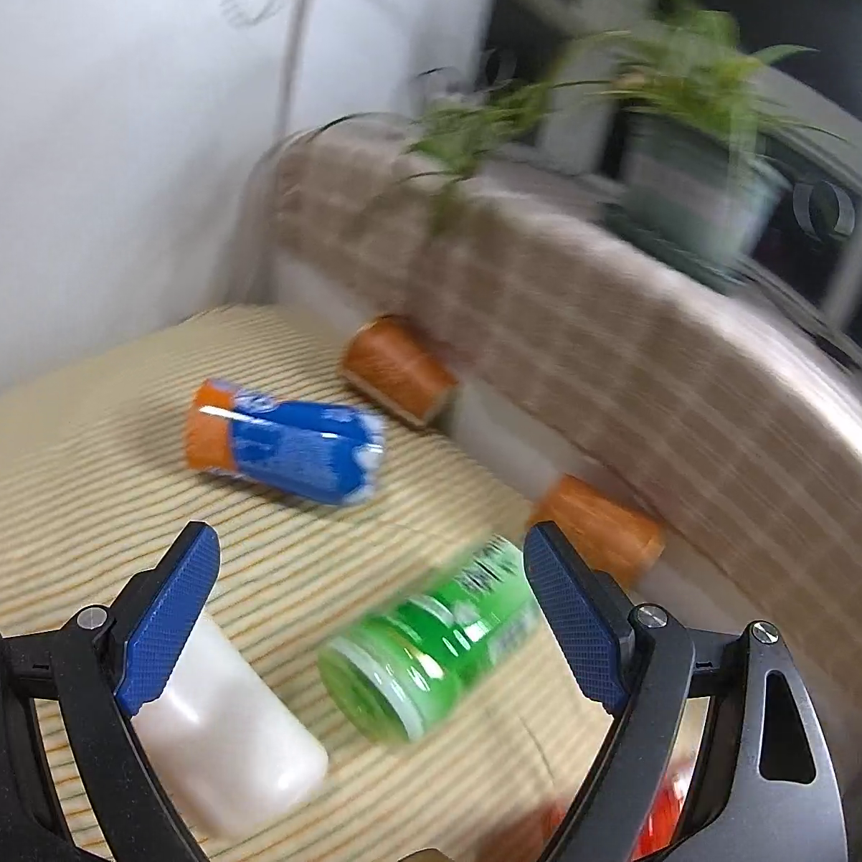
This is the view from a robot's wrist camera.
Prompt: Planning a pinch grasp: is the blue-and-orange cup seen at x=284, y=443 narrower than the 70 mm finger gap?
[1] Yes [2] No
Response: [1]

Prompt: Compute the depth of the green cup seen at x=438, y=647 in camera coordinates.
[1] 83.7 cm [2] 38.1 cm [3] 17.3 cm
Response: [3]

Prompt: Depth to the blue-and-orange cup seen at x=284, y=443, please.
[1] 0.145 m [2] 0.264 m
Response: [2]

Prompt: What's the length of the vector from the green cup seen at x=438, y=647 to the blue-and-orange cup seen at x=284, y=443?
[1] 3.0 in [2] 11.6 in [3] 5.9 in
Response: [3]

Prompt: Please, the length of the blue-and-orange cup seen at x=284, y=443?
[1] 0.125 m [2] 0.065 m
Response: [1]

